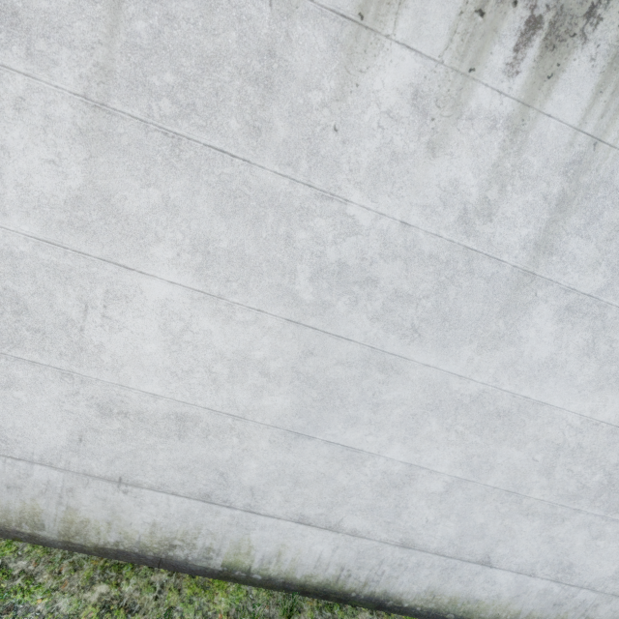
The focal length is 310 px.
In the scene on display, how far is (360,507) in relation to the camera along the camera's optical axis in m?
4.14

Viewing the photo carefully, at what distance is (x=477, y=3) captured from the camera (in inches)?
106

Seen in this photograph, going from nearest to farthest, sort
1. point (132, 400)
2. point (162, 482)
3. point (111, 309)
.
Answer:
1. point (111, 309)
2. point (132, 400)
3. point (162, 482)

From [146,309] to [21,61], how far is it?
2323mm

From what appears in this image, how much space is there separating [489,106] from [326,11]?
1.71m

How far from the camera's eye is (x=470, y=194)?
123 inches

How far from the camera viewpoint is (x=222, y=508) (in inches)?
158

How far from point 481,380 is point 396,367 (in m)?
1.07

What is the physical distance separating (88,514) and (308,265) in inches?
165

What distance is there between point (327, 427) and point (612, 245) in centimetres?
376

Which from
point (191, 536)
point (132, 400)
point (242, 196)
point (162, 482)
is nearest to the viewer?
point (242, 196)

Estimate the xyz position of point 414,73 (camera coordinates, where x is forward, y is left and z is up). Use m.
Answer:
(2.81, -0.95, 2.14)

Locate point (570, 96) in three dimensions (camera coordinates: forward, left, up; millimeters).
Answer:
(2930, -2467, 2019)

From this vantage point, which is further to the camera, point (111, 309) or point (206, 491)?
point (206, 491)

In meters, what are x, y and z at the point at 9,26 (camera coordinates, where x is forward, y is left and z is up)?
(2.56, 2.49, 2.34)

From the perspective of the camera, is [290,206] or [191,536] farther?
[191,536]

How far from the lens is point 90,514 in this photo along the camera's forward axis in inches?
155

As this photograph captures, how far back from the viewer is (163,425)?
365 centimetres

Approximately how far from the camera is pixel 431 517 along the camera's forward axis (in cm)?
426

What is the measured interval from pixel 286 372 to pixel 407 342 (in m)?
1.42

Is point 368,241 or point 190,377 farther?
point 190,377

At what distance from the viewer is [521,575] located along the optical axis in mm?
4664

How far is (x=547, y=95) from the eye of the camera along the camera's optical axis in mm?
2918
